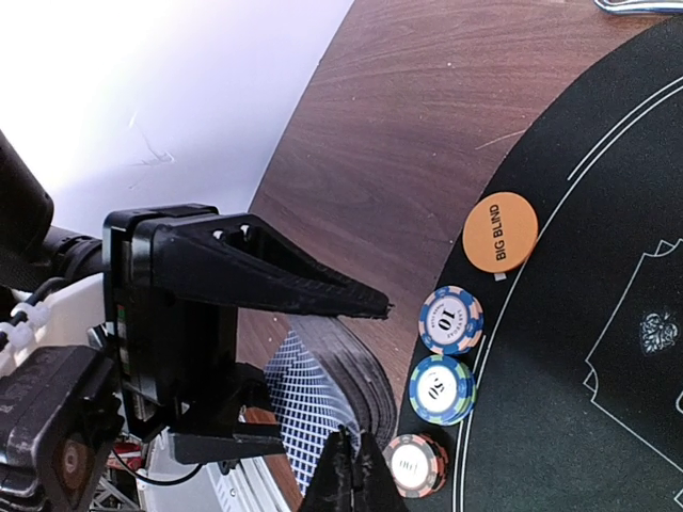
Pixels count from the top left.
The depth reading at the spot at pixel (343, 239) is 31.8 cm.
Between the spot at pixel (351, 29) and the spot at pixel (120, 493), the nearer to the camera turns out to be the spot at pixel (351, 29).
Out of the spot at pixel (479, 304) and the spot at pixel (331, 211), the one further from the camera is the spot at pixel (331, 211).
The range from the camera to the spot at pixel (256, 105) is 50.6 cm.
